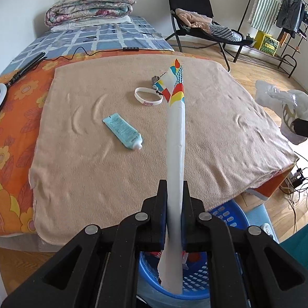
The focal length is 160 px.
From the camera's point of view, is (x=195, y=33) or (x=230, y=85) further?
(x=195, y=33)

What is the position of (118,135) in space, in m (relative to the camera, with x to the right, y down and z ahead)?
(-0.069, -0.033, 0.299)

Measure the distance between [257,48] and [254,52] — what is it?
1.489 feet

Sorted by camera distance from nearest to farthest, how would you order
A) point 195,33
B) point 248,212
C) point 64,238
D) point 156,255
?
point 64,238, point 156,255, point 248,212, point 195,33

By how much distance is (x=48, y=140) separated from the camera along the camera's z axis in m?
0.278

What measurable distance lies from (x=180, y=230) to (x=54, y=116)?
1.181ft

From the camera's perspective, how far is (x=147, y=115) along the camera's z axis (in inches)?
13.61

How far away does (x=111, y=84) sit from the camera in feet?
1.297

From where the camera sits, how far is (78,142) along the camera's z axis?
28.6cm

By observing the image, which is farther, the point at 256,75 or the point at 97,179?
the point at 256,75

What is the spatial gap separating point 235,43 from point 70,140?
131.1cm

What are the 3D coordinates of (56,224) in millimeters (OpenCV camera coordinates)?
(-158, 112, 203)

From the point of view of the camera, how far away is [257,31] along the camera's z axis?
52.05 inches

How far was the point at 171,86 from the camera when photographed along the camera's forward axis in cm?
12.0

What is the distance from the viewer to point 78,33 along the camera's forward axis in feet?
2.508

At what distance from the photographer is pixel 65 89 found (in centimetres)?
36.6

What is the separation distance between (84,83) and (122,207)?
34.6 centimetres
